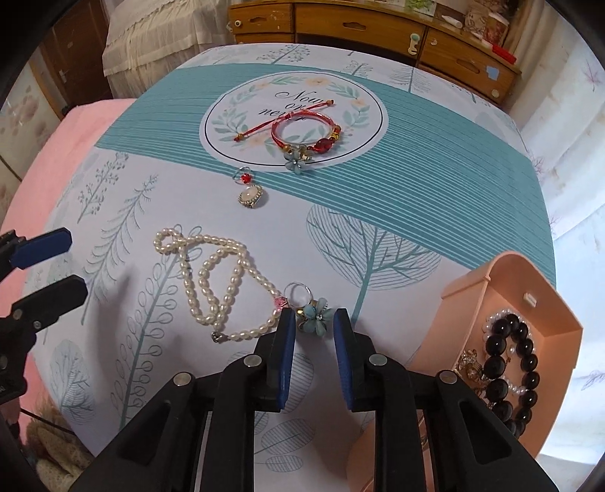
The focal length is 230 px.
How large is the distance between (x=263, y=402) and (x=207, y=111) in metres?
0.29

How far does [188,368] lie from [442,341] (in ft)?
0.51

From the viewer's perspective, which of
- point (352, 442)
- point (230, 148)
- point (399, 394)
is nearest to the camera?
point (399, 394)

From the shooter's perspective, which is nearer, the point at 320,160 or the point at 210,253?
the point at 210,253

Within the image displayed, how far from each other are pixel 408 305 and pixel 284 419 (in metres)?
0.10

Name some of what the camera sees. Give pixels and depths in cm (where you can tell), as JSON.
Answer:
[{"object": "dark bead bracelet", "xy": [511, 363]}, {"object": "peach box", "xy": [473, 288], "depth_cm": 10.4}, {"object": "flower ring", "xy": [312, 312]}, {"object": "pearl necklace", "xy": [212, 280]}, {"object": "red cord bracelet", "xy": [303, 129]}, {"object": "oval pendant", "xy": [250, 195], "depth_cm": 16.2}]

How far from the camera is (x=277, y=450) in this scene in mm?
106

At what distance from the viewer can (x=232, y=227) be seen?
6.21 inches

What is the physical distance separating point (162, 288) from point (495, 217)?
0.29m

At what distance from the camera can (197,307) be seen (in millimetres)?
138

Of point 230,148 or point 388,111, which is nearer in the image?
point 230,148

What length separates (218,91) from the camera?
0.762 feet

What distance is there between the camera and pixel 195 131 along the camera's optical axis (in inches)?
7.89

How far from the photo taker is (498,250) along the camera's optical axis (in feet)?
0.50

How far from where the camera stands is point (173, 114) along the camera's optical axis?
0.22 meters

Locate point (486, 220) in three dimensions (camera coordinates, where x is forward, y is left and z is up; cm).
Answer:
(16.3, -15.6, 3.6)

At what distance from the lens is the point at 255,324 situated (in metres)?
0.14

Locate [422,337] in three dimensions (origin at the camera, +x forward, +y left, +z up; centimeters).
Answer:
(13.1, -7.1, -5.0)
